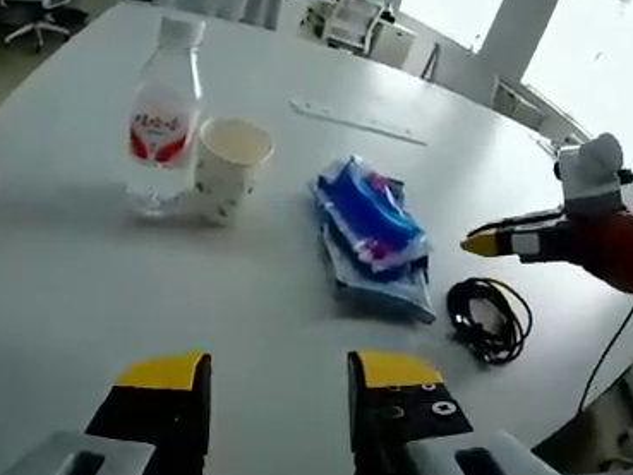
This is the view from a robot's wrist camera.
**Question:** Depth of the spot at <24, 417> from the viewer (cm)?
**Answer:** 14.3cm.

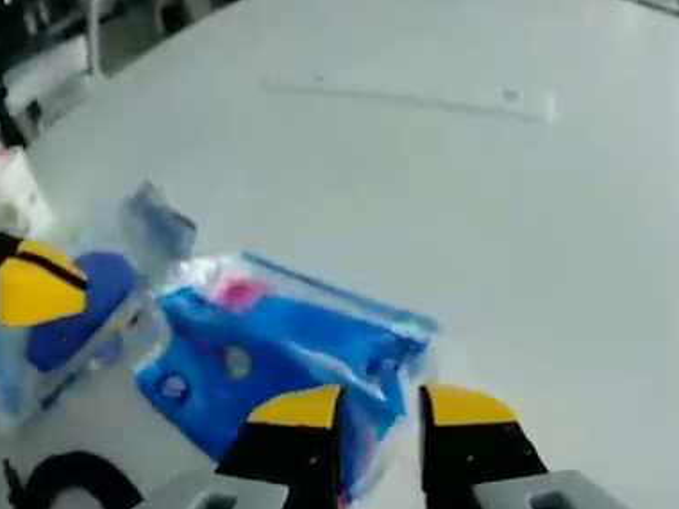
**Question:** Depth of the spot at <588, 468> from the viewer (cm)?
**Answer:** 11.8cm.

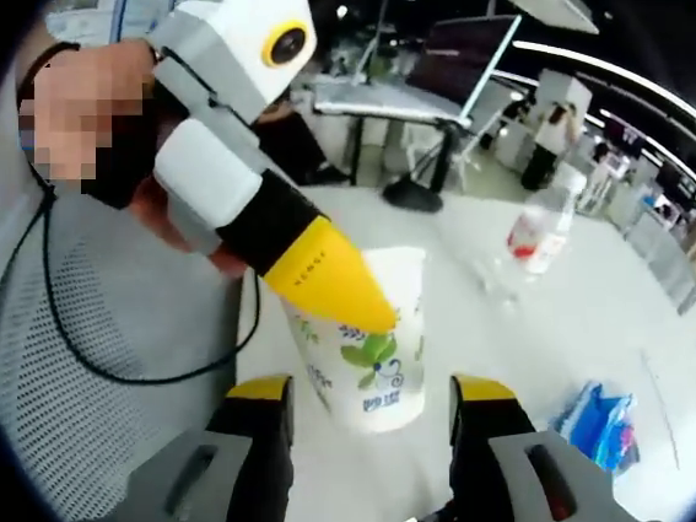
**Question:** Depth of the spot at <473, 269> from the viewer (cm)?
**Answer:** 30.7cm.

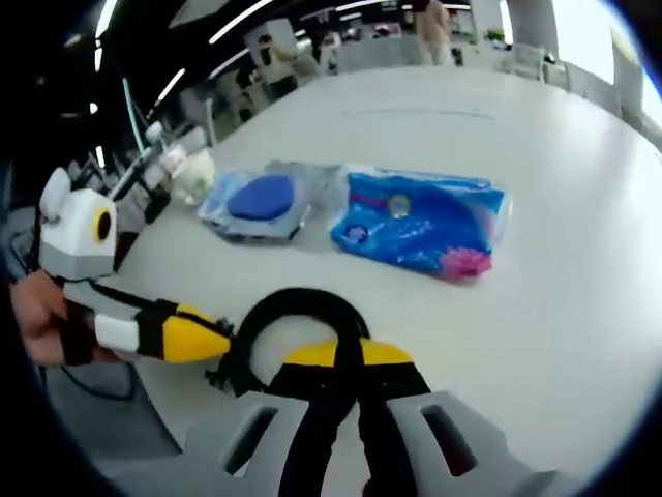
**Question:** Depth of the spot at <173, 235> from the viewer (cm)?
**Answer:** 30.7cm.

